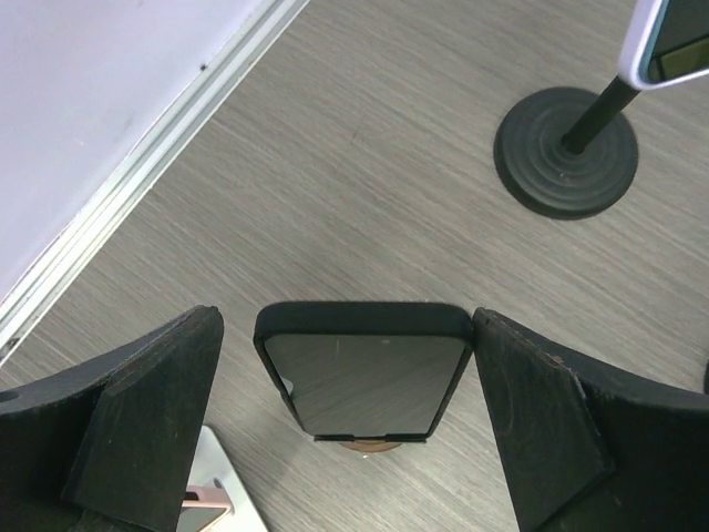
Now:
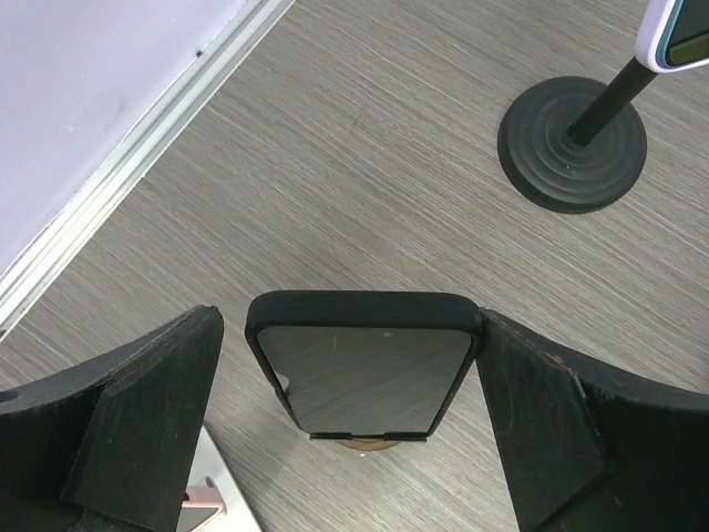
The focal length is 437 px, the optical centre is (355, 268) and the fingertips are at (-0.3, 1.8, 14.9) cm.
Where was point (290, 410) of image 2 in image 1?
[295, 413]
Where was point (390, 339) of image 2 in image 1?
[389, 346]
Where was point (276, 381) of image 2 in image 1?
[282, 386]
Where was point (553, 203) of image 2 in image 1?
[548, 210]
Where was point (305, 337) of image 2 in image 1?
[306, 345]
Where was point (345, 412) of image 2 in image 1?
[347, 415]
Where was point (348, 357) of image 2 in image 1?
[351, 362]
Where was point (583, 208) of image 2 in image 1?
[577, 215]
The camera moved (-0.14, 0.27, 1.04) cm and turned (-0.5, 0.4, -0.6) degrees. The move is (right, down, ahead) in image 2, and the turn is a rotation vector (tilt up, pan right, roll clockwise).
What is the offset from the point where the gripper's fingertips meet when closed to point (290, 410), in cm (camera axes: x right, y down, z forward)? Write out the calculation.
In image 1: (295, 413)
Lens distortion: small
Corrected for the turn = (295, 413) rotated by (0.5, -0.4, 0.6) degrees = (291, 408)
Disparity in y = 408 - 410 = -2 px, too small to triangulate
Depth ≈ 20.0 cm
Right of the camera = (x - centre x) · depth / focal length = (290 - 355) · 20.0 / 437 = -3.0 cm
Down from the camera = (y - centre y) · depth / focal length = (410 - 268) · 20.0 / 437 = 6.5 cm
From the fingertips = (right, down, depth) - fingertips = (-3.0, 6.5, 20.0) - (-0.3, 1.8, 14.9) = (-2.7, 4.7, 5.1) cm
Would closing now pinch that exact spot? no
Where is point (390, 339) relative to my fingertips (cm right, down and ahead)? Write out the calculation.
In image 1: (389, 346)
Lens distortion: small
Corrected for the turn = (389, 346) rotated by (0.5, -0.4, 0.6) degrees = (385, 342)
Disparity in x = 385 - 390 = -5 px, too small to triangulate
Depth ≈ 13.3 cm
Right of the camera = (x - centre x) · depth / focal length = (390 - 355) · 13.3 / 437 = 1.1 cm
Down from the camera = (y - centre y) · depth / focal length = (339 - 268) · 13.3 / 437 = 2.2 cm
From the fingertips = (right, down, depth) - fingertips = (1.1, 2.2, 13.3) - (-0.3, 1.8, 14.9) = (1.4, 0.4, -1.6) cm
Would closing now pinch that exact spot? maybe
